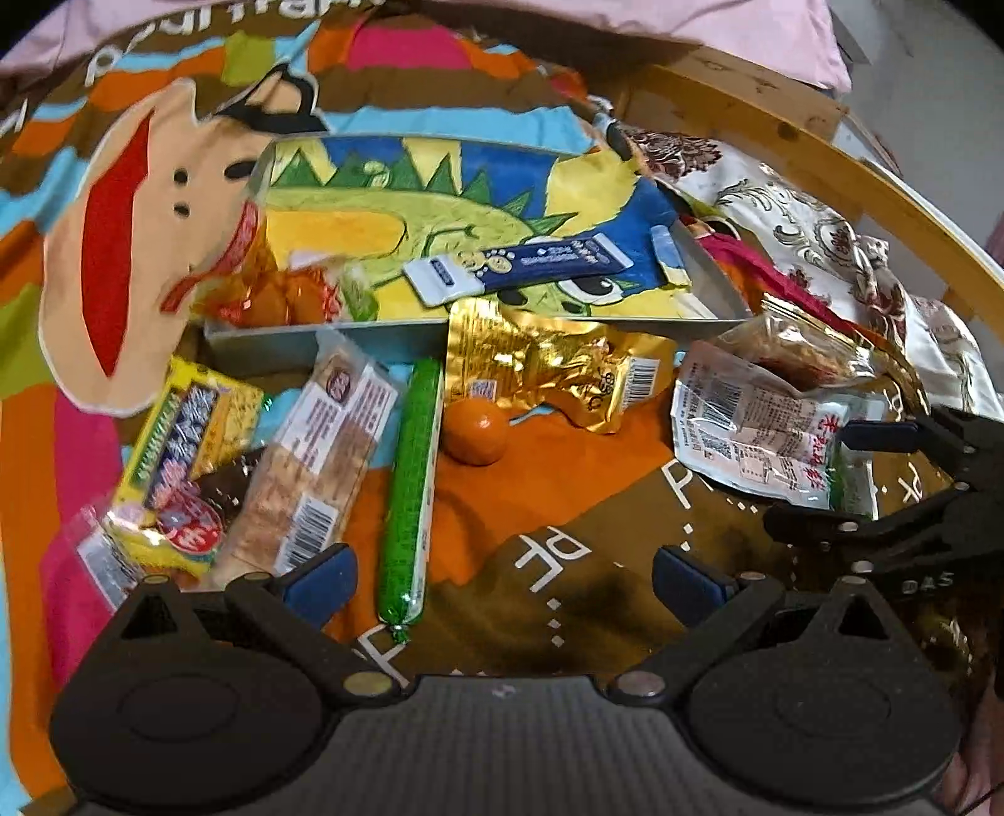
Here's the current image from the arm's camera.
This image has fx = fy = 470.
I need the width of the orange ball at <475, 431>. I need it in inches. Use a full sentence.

To grasp the orange ball at <475, 431>, the gripper must open about 1.3 inches.

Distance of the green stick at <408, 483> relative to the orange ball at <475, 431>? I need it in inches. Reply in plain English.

Straight-line distance, the orange ball at <475, 431> to the green stick at <408, 483>: 1.8 inches.

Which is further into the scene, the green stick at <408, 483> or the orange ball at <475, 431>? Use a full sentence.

As for the green stick at <408, 483> and the orange ball at <475, 431>, the farther away is the orange ball.

